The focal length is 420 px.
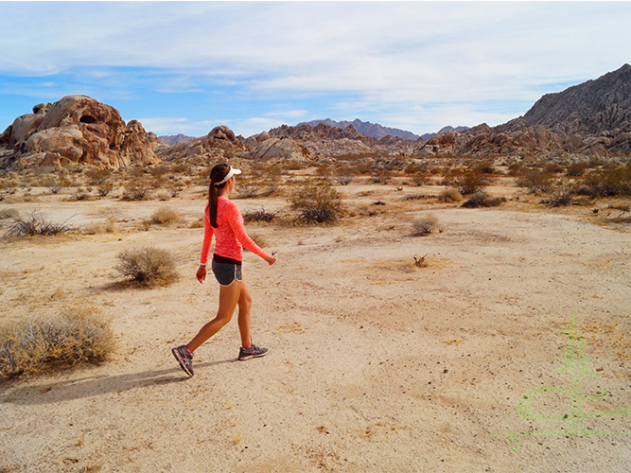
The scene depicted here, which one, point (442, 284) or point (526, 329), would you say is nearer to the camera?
point (526, 329)

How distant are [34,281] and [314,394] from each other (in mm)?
6022

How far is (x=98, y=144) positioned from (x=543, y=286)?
46993mm

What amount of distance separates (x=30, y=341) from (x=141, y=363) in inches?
41.3

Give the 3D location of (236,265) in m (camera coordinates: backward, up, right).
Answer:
(-3.85, -0.26, -0.73)

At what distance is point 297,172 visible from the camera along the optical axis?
133 feet

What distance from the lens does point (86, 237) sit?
11.3 meters

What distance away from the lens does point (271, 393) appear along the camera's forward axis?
3779 mm

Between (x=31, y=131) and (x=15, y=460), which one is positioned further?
(x=31, y=131)

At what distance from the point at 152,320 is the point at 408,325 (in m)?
3.32

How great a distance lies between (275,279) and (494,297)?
11.5 ft

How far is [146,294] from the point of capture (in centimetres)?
657

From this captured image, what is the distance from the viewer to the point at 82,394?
3758 millimetres

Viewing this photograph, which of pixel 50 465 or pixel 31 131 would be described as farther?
pixel 31 131

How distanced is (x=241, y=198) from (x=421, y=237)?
12607 millimetres

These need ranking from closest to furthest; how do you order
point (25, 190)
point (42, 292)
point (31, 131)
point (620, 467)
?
1. point (620, 467)
2. point (42, 292)
3. point (25, 190)
4. point (31, 131)

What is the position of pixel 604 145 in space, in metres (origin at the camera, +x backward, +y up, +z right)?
(-58.90, 12.88, 40.71)

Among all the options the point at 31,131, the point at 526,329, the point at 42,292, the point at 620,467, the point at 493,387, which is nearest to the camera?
the point at 620,467

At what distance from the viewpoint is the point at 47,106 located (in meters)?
51.7

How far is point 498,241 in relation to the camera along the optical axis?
9.54 metres

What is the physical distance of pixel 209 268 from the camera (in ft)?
26.8

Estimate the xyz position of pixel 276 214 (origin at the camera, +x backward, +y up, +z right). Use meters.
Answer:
(-15.05, 0.80, -1.39)

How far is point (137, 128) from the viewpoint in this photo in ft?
199
